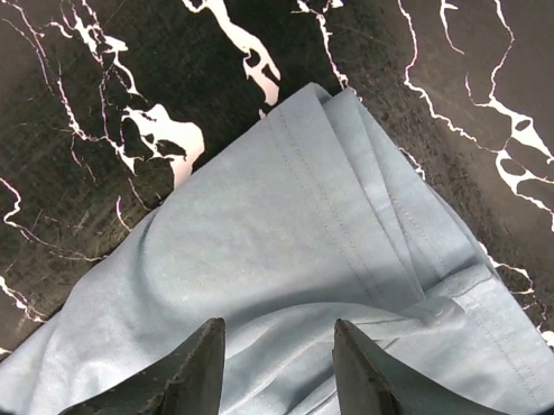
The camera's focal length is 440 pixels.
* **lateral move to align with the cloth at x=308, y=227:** right: 1.5 cm
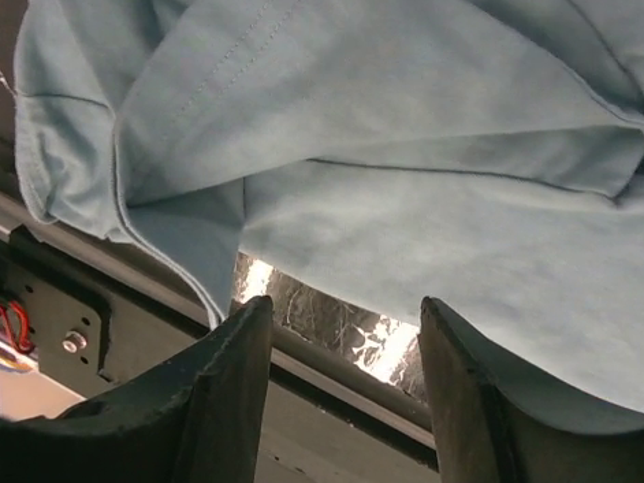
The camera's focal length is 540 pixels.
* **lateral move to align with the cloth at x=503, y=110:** right: 4.8 cm
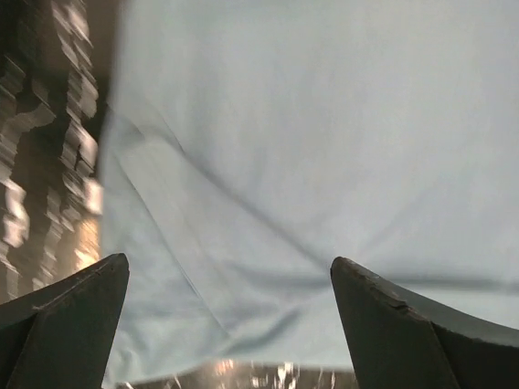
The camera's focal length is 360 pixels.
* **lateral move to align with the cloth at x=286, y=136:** right: 4.9 cm
